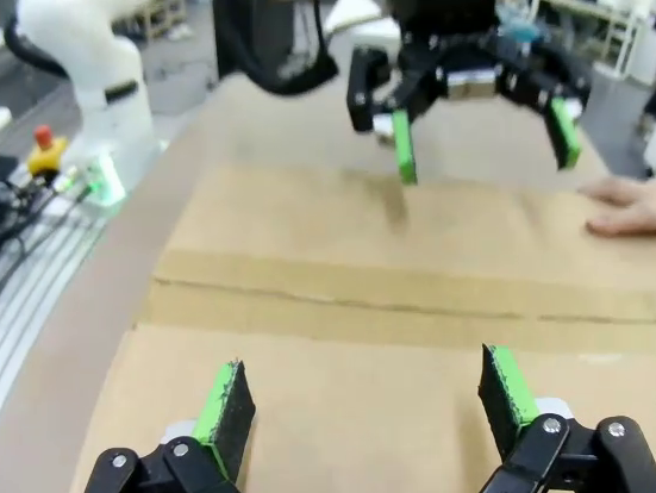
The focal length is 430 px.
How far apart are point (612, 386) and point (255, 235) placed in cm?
20.3

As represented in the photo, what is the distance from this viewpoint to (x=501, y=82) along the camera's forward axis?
242mm

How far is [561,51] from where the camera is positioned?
9.12 inches

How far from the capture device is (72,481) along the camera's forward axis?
22.1 centimetres

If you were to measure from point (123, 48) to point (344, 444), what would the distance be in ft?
1.903

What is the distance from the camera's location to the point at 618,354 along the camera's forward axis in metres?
0.181

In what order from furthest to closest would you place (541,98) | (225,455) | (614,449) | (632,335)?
(541,98) > (632,335) > (225,455) > (614,449)

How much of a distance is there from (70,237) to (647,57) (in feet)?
14.877

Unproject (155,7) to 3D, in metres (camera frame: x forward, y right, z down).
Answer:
(3.255, -1.551, -2.130)

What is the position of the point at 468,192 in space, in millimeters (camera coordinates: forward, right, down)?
(281, 94, -37)

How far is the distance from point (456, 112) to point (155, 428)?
0.621 metres

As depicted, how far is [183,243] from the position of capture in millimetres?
233

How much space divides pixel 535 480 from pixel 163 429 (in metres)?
0.122

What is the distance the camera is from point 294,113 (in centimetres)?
60.2

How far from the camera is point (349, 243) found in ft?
0.782

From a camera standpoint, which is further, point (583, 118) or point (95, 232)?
point (583, 118)

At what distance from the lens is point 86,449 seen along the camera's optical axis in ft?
0.445

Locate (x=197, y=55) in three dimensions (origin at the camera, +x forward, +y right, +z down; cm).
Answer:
(299.4, -100.4, -145.7)

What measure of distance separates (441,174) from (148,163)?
0.444 m

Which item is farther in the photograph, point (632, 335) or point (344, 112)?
point (344, 112)

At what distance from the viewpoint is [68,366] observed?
0.290 meters

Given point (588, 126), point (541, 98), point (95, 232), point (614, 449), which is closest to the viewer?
point (614, 449)
